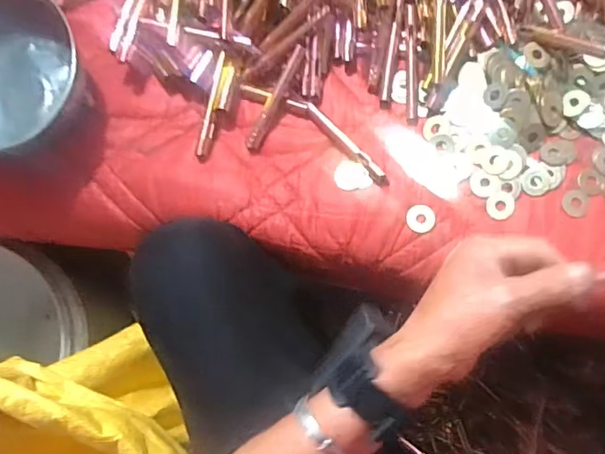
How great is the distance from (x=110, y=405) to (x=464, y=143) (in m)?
0.382

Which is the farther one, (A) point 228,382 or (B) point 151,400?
(B) point 151,400

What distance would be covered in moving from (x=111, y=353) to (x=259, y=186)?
0.242 meters

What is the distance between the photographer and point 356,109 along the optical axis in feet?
1.483

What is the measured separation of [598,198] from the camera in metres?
0.383

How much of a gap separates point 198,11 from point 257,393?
306mm

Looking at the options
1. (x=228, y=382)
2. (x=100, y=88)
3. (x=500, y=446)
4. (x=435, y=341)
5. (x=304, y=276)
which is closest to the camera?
(x=435, y=341)

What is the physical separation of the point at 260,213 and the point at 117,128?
0.148 metres

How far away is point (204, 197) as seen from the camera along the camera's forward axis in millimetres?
447

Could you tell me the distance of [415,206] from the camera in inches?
16.10

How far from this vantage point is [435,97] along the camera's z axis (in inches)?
16.90

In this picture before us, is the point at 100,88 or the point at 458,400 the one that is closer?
the point at 100,88

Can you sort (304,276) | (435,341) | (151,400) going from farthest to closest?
(151,400) → (304,276) → (435,341)

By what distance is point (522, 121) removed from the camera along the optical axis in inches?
15.85

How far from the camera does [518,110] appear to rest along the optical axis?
15.89 inches

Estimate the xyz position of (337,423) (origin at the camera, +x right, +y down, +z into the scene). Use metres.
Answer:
(0.021, 0.119, 0.295)

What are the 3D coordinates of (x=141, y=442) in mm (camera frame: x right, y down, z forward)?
(-141, 193, 454)

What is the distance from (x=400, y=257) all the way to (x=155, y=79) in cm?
26.0

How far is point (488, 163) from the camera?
405mm

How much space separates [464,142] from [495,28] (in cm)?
9.7

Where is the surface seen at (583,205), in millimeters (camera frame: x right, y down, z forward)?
(222, -17, 384)

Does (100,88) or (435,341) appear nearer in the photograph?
(435,341)

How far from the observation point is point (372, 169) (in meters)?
0.416
